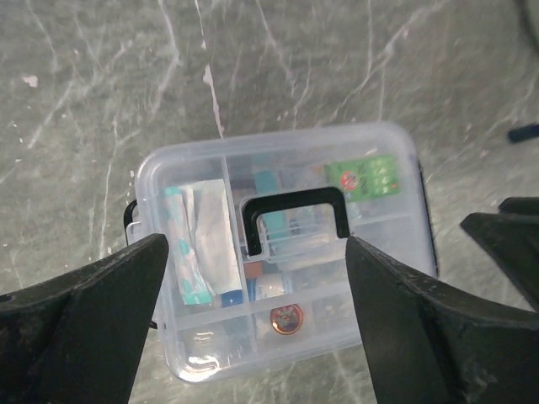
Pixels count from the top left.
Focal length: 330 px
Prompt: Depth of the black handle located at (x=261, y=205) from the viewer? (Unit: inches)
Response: 9.3 inches.

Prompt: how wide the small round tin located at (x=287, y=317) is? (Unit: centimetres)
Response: 2.5 centimetres.

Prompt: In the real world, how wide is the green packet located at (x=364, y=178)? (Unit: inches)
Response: 1.3 inches.

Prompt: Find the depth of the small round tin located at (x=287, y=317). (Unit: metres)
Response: 0.256 metres.

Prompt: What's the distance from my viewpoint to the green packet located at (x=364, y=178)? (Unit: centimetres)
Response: 26.1 centimetres.

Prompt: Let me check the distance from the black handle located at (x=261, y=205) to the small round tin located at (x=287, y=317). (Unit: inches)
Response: 3.6 inches.

